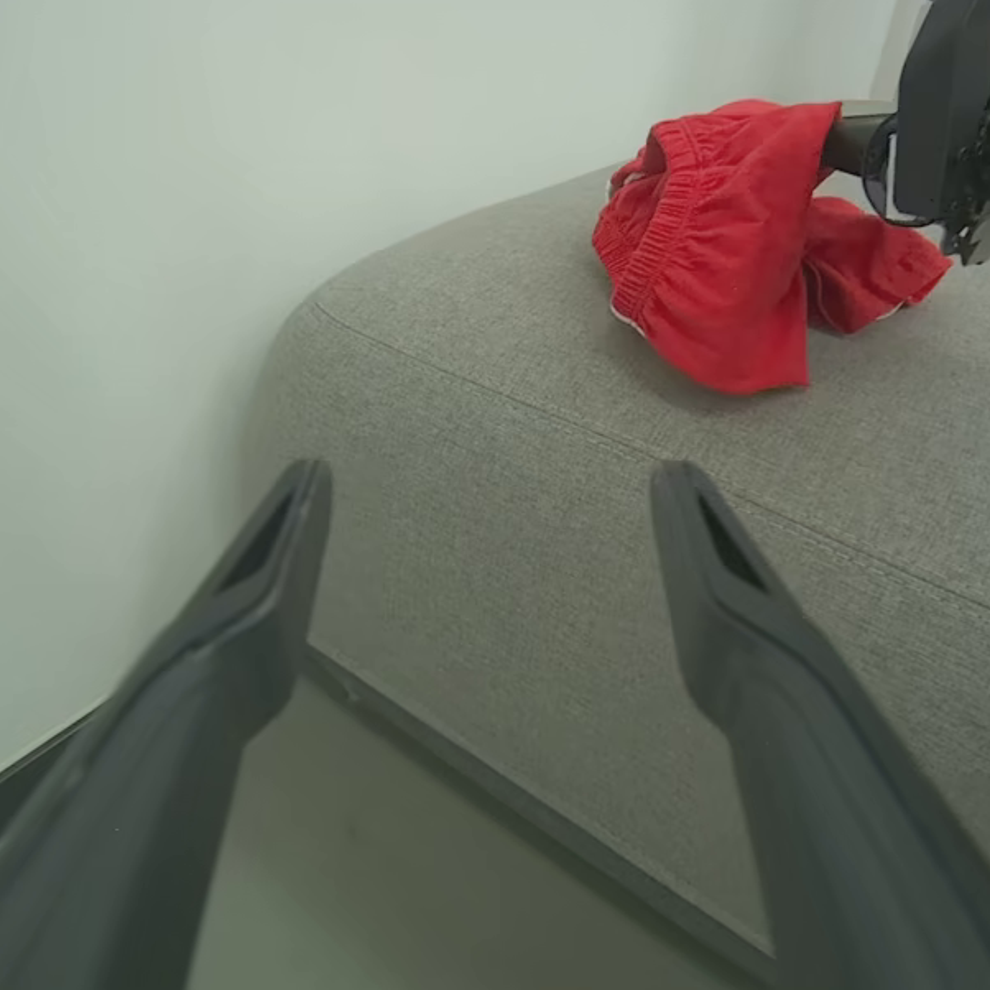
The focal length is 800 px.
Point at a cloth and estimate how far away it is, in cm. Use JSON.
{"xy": [739, 254], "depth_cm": 33.5}
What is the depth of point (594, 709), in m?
0.391
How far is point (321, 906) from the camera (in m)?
0.482
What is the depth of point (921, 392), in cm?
37.4
